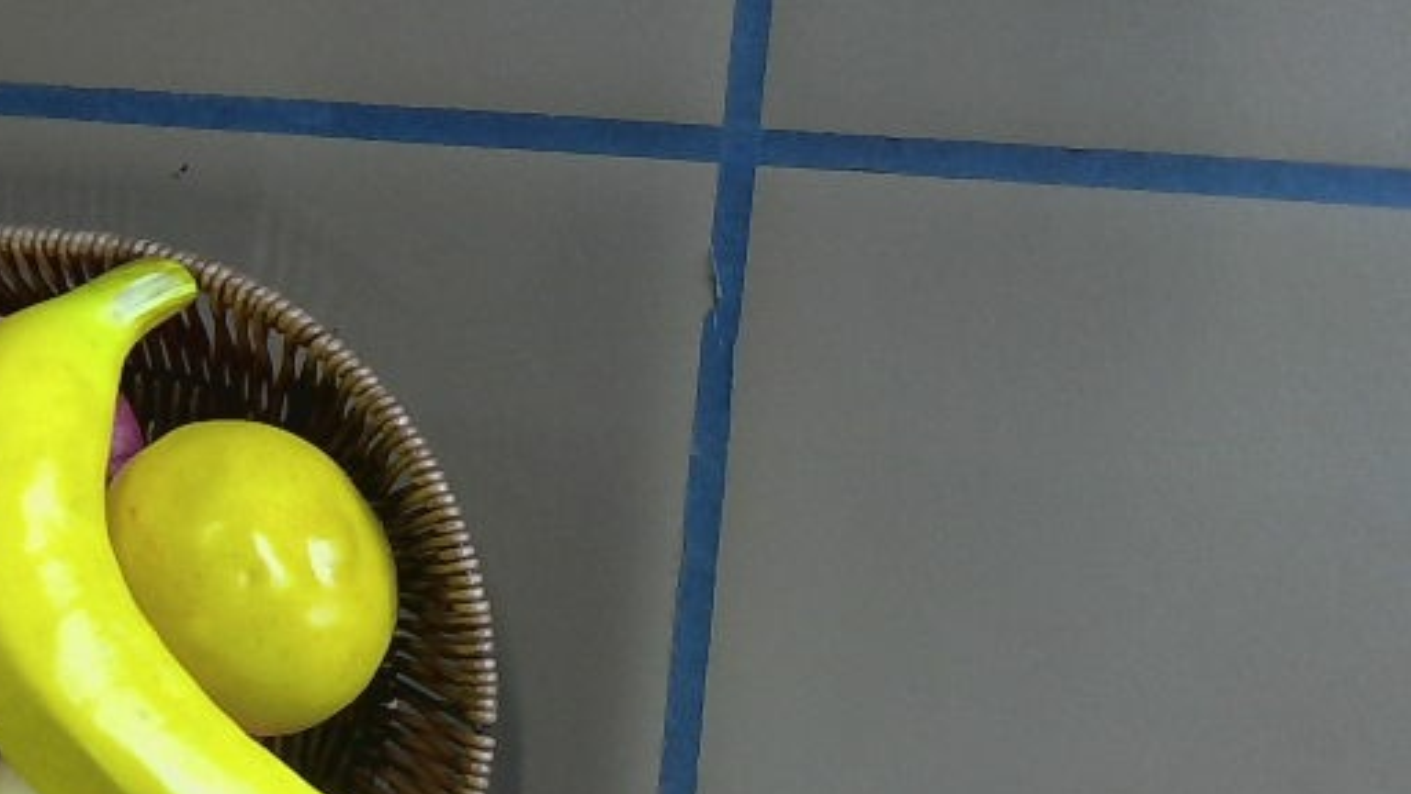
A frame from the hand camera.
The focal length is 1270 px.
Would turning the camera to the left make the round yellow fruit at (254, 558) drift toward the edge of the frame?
no
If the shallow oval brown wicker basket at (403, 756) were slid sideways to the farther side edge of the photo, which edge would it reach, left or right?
right
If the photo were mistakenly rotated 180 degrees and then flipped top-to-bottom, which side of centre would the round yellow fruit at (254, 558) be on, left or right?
right
